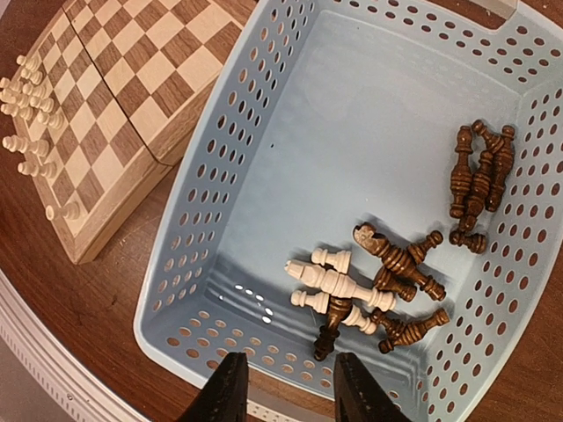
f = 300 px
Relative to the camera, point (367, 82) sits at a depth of 0.21 metres.
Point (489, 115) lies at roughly 0.19 metres from the camera.
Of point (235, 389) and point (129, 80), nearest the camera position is point (235, 389).
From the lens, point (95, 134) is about 0.23 metres away.
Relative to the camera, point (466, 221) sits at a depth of 0.19 metres.
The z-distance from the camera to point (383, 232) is 0.21 metres.
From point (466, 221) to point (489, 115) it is 0.09 metres.
